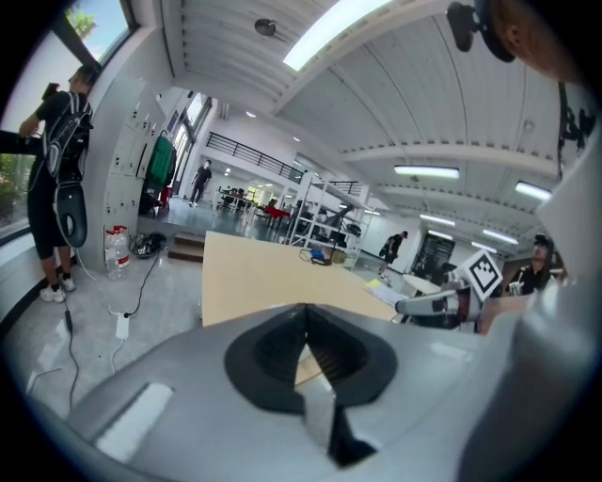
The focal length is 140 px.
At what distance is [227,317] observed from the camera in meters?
0.294

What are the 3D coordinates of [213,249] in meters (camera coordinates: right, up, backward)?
(-0.436, -0.070, -0.632)

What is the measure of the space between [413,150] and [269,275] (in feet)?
9.239

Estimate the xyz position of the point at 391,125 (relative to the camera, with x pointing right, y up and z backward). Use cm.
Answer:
(135.9, 166.9, -163.0)

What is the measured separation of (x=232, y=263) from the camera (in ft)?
1.928

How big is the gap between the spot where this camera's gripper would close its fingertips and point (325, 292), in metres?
0.540

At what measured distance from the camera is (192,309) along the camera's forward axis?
96.4cm

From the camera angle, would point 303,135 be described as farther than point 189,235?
Yes

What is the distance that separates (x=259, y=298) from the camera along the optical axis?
41.6 cm

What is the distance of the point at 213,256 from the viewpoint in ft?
1.884

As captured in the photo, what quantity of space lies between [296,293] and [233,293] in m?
0.233

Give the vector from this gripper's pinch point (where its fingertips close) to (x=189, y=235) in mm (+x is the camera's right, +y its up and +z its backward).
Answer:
(-1782, 50, -1802)

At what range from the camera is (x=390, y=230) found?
16.545ft

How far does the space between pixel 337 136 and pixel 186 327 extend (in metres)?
3.511

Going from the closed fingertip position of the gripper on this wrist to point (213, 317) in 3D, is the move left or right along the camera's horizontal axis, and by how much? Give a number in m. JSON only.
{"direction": "left", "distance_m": 0.214}

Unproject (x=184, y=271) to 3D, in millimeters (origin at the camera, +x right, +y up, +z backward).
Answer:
(-1384, -426, -1382)

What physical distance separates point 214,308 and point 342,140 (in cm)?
327.9

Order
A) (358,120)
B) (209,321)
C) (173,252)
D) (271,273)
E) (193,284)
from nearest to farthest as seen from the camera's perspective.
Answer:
1. (209,321)
2. (271,273)
3. (193,284)
4. (173,252)
5. (358,120)

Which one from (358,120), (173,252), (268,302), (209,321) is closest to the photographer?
(209,321)

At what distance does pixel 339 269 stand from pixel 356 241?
2.985m

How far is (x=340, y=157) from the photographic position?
3.152m

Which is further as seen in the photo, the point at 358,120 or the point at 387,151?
the point at 387,151

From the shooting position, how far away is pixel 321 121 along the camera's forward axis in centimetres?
216.6

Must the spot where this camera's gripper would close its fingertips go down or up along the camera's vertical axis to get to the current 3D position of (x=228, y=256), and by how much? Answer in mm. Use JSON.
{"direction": "down", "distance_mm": 46}

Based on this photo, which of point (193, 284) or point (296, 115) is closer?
point (193, 284)

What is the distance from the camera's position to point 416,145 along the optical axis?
174.5cm

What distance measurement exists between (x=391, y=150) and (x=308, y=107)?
1644mm
